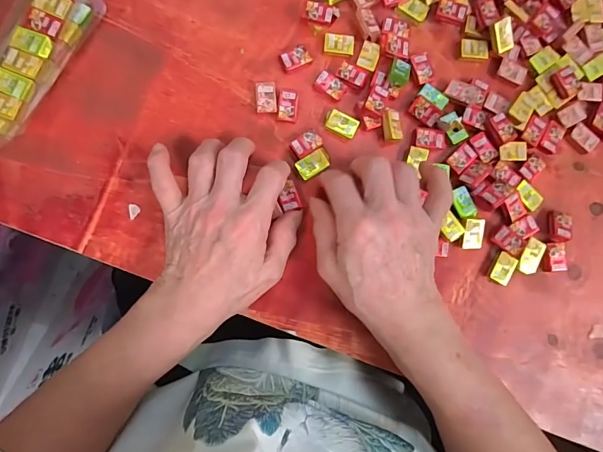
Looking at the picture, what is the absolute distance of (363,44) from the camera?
1.126 feet

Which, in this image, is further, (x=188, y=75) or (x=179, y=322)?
(x=188, y=75)

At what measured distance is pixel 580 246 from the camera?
360mm

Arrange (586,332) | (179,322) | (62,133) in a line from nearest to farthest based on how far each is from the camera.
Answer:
1. (179,322)
2. (62,133)
3. (586,332)

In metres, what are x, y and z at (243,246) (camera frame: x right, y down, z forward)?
(-0.040, 0.014, 0.273)

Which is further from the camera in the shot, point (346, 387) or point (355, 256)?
point (346, 387)

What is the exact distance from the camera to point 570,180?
36.3cm

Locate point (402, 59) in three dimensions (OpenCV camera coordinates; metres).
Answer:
(0.087, -0.144, 0.346)

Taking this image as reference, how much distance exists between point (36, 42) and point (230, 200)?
0.615 feet

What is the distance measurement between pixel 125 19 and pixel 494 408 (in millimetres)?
411

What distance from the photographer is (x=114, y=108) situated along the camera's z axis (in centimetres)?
32.2

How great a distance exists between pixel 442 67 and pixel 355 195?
16.7cm

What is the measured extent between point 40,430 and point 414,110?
369 mm

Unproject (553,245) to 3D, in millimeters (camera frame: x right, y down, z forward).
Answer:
(220, 17, 350)

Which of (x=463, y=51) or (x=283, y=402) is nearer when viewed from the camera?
(x=283, y=402)

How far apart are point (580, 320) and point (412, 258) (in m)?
0.193

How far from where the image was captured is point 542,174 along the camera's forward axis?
36.2 centimetres

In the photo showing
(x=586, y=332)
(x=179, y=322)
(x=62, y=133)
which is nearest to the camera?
(x=179, y=322)

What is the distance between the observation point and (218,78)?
33.4 centimetres

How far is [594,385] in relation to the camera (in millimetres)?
349

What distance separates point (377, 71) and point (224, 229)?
0.631ft

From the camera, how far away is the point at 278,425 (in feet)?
0.815

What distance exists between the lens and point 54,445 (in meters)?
0.260
